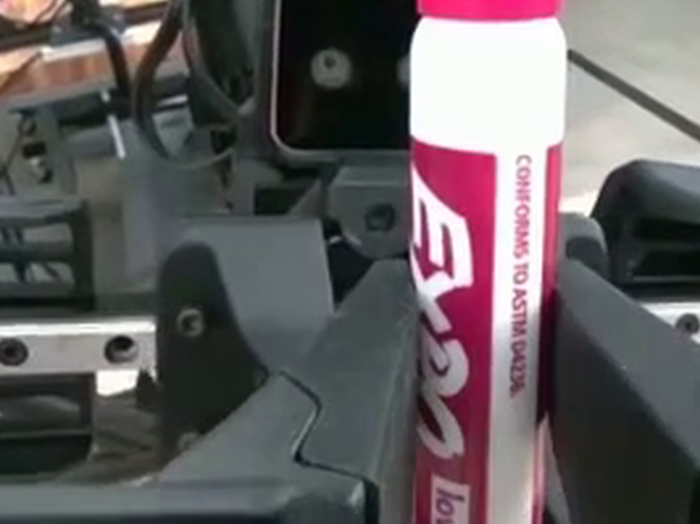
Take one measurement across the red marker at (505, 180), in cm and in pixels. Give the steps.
True size ≈ 1.6 cm
Endpoints: (411, 180), (559, 180)
Apparent size = 559 - 411 = 148 px
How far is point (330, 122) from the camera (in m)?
0.19
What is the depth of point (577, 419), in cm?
8.7
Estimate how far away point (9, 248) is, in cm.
16.6
